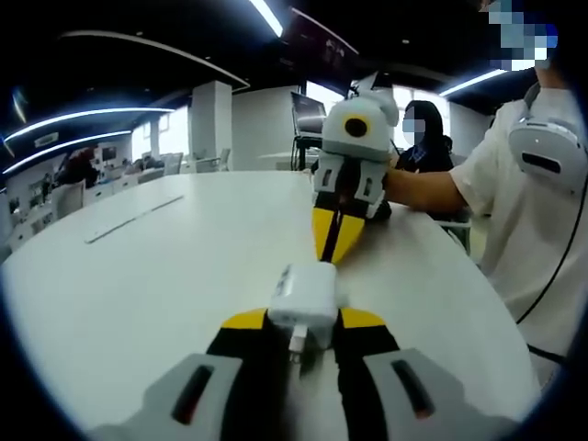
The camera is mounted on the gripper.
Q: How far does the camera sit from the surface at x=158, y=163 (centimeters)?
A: 281.6 cm, roughly.
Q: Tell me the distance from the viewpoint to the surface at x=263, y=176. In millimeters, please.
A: Depth: 701 mm.
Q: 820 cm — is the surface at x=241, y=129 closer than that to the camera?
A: yep
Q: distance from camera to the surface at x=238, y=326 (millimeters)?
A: That's 84 mm.
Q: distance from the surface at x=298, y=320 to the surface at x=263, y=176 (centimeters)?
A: They're about 66.0 cm apart.
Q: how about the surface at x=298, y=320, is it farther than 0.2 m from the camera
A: nope
